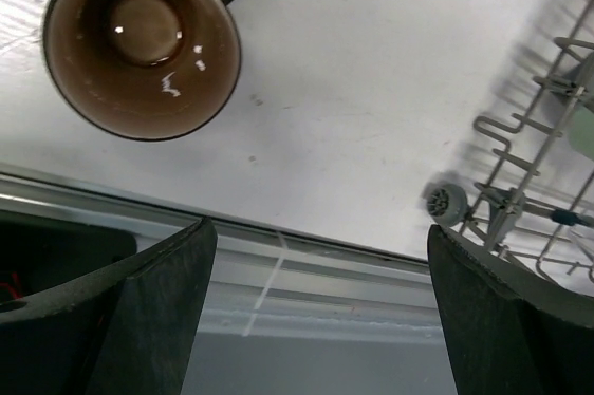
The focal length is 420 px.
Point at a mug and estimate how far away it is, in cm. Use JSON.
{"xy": [142, 49], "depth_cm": 21.7}
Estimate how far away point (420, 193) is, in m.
0.358
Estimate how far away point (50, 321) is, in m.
0.066
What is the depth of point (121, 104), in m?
0.174
